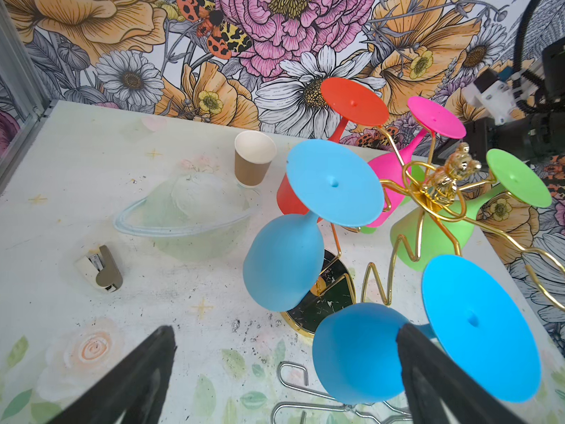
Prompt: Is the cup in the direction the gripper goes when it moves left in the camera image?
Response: yes

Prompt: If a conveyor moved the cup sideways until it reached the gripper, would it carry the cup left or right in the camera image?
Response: right

